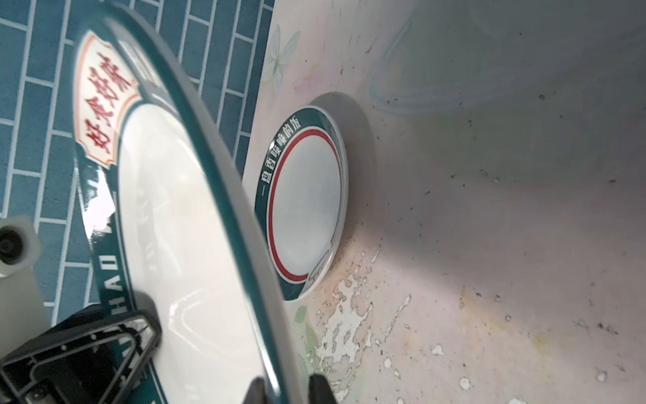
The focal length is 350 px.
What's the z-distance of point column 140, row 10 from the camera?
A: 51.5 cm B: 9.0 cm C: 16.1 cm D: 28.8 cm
A: 51.5 cm
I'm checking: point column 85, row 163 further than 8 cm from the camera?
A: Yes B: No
A: Yes
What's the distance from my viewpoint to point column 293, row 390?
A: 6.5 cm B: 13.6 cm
A: 6.5 cm
